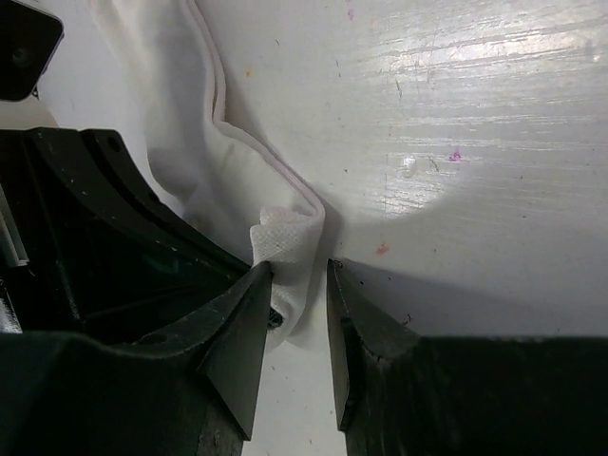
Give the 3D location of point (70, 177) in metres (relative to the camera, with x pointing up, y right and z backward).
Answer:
(0.019, -0.092, -0.141)

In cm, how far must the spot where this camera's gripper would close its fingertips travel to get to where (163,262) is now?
5.8

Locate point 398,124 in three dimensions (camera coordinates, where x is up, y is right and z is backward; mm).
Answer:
(31, 26, -113)

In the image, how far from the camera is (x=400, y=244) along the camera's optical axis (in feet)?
0.408

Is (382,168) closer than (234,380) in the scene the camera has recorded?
No

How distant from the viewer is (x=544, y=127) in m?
0.085

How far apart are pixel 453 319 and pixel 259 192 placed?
0.315 feet

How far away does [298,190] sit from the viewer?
0.151m

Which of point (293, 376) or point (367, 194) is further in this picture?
point (293, 376)

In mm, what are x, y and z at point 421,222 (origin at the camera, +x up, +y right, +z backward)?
(1, 34, -116)

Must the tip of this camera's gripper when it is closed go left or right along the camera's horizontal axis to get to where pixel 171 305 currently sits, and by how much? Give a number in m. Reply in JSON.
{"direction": "left", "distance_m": 0.055}

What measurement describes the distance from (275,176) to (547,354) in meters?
0.134

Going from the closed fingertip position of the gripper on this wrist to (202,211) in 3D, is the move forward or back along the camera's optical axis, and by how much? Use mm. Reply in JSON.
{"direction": "forward", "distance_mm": 50}

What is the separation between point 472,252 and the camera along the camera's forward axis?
10.6 cm

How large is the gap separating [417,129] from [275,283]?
88 mm

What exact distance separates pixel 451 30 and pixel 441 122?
0.075ft

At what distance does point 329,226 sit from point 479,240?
0.059 meters

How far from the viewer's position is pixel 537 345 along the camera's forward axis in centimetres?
3.3

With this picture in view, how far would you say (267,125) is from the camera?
0.520 feet

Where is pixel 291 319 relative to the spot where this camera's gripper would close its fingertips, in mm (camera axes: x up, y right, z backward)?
(-23, -4, -18)

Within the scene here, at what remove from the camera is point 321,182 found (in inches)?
5.66

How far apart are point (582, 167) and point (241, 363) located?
0.091 metres

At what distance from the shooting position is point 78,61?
329mm

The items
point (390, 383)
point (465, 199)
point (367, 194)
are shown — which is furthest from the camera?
point (367, 194)

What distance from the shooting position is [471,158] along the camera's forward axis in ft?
0.326

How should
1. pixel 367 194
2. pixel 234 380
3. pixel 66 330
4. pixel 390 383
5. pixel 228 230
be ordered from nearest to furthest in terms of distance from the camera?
pixel 390 383
pixel 234 380
pixel 367 194
pixel 66 330
pixel 228 230
